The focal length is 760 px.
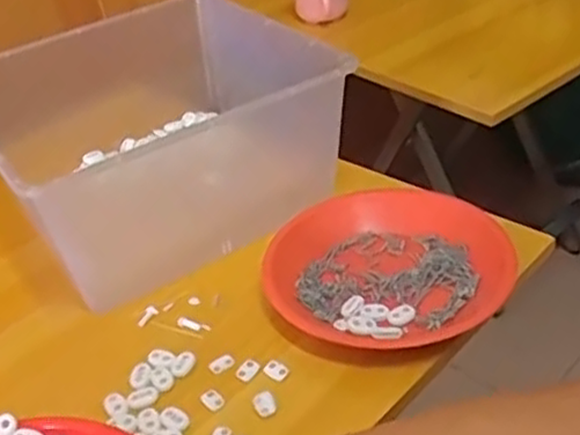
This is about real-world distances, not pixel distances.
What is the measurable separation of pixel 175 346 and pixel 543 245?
316 millimetres

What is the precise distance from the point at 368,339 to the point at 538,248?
0.18m

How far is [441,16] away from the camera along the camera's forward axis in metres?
1.42

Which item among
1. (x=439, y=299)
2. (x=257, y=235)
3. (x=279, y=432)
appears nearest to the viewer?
(x=279, y=432)

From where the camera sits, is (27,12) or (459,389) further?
(459,389)

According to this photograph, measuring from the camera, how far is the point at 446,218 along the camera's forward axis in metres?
0.65

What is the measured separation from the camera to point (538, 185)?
1348 mm

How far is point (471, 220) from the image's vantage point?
637 mm

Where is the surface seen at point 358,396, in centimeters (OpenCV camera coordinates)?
(4.8, 12.5, 53.3)

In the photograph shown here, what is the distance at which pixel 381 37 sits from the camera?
4.995 feet

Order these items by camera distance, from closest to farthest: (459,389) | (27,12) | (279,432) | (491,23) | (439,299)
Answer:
(279,432), (439,299), (27,12), (459,389), (491,23)

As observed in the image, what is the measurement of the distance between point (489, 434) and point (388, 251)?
13.28 inches

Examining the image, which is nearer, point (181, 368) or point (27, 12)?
point (181, 368)

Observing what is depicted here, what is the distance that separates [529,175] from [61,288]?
3.070 ft

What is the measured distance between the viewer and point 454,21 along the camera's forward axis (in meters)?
1.42

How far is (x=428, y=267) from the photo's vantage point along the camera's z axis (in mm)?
615

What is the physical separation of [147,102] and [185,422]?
486mm

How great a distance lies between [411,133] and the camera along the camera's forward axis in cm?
114.7

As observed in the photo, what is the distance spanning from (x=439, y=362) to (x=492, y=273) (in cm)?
9.5

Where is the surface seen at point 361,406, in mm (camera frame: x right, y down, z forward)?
(50, 131, 528)

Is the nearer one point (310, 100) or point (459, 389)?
point (310, 100)

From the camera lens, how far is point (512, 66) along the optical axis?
144.9 centimetres

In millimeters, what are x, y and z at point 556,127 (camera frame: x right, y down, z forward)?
(484, -163, 1372)
